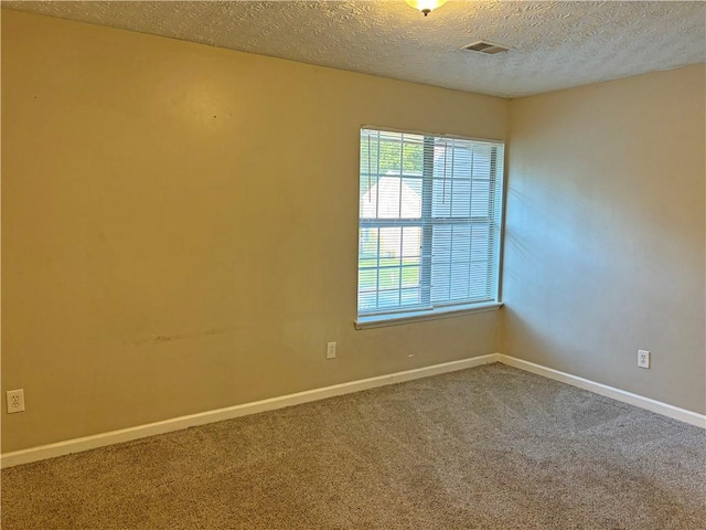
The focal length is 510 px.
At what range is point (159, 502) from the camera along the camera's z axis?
7.35 feet

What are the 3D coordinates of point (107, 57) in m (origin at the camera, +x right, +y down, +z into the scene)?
(-1.25, -1.05, 2.59)

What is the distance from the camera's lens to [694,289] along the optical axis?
312 cm

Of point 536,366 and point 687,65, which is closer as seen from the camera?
point 687,65

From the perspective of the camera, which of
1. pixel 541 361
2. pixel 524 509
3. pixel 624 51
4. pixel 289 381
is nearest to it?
pixel 524 509

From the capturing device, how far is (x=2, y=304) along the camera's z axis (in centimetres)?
246

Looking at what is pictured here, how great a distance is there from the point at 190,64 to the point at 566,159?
267 centimetres

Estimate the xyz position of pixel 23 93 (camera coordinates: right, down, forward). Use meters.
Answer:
(-1.56, -0.81, 2.41)

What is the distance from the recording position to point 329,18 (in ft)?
7.79

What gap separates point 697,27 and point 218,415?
3.26 metres

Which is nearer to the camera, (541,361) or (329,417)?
(329,417)

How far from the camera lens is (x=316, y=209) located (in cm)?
332

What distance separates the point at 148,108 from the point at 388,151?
5.28 feet

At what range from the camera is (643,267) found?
335 centimetres

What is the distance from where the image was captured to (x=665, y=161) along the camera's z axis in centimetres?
320

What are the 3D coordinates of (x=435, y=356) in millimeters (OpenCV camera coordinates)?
(644, 713, 3996)

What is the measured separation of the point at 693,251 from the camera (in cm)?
311

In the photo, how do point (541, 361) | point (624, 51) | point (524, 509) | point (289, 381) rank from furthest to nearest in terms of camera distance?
point (541, 361) > point (289, 381) > point (624, 51) > point (524, 509)

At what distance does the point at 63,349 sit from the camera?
2.63 m

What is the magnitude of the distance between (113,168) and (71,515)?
1.63 meters

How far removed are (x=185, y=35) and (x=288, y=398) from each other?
223cm

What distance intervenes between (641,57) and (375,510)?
281cm
